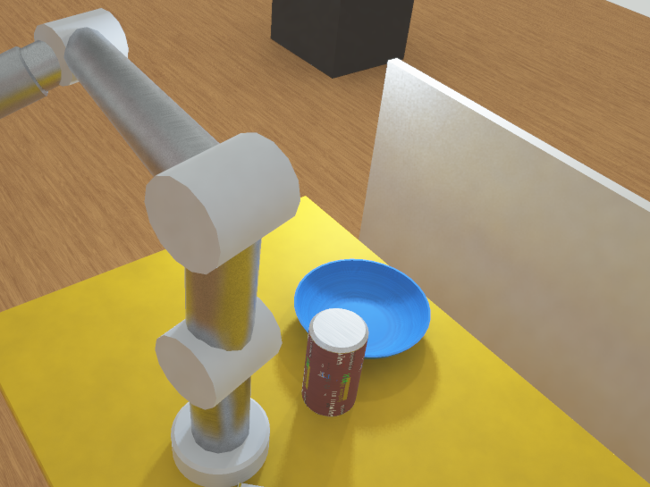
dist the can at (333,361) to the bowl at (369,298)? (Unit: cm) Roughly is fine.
23
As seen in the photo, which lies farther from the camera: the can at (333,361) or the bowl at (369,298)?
bowl
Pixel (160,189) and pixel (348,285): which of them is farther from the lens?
pixel (348,285)
